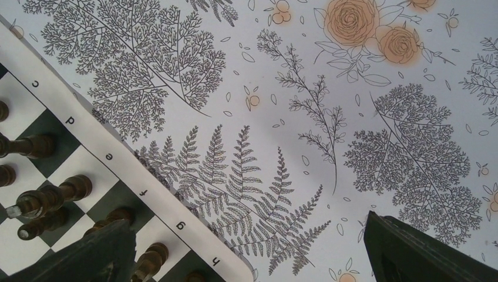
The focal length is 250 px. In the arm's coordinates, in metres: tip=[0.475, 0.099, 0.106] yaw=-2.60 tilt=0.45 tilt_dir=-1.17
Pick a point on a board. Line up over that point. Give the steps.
Board: at (46, 111)
Where the gripper would land: (248, 188)
Gap right in the image ≈ -0.147 m
Gap up in the image ≈ 0.059 m
Image right, in the arm's axes = (cos(yaw), sin(yaw)) = (cos(-2.60), sin(-2.60)) = (-0.857, -0.516)
Image up, in the arm's axes = (-sin(yaw), cos(yaw)) = (0.516, -0.857)
Move = gap right · image right + gap up · image up = -0.147 · (-0.857, -0.516) + 0.059 · (0.516, -0.857) = (0.156, 0.025) m
Goal = tip + move = (0.475, 0.099) + (0.156, 0.025) = (0.631, 0.124) m
Distance to move = √(0.156² + 0.025²) = 0.158 m
Lined up before the move (within 0.02 m)? 0.158 ≥ 0.02, so no
